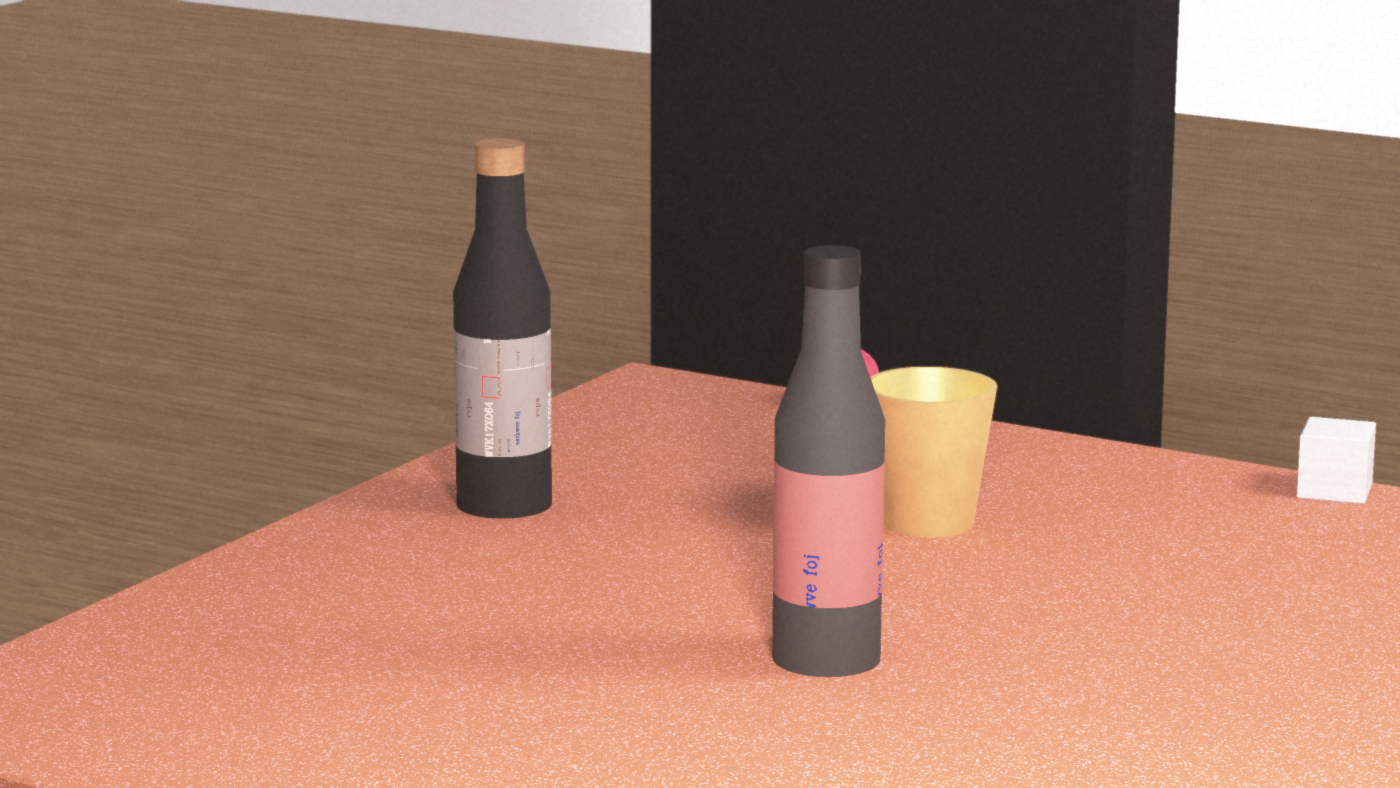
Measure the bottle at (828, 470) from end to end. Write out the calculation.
Real span ≈ 23.6 cm
Edges: (826, 676), (832, 245)
Span in pixels = sqrt((832 - 826)^2 + (676 - 245)^2) = 431 px
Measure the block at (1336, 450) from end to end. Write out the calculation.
Real span ≈ 5.2 cm
Edges: (1332, 500), (1339, 419)
Span in pixels = sqrt((1339 - 1332)^2 + (500 - 419)^2) = 81 px
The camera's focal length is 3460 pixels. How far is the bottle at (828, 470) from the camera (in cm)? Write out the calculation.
Depth = focal length * real span / span in pixels = 3460 * 23.6 / 431 = 189.5 cm
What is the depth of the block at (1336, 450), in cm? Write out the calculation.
Depth = focal length * real span / span in pixels = 3460 * 5.2 / 81 = 222.1 cm
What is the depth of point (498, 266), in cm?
210.9
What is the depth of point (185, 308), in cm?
539.4
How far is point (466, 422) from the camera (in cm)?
213.9
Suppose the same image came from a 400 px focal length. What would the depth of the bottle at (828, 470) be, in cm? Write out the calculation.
Depth = focal length * real span / span in pixels = 400 * 23.6 / 431 = 21.9 cm
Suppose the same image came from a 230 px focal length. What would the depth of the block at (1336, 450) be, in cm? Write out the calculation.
Depth = focal length * real span / span in pixels = 230 * 5.2 / 81 = 14.8 cm
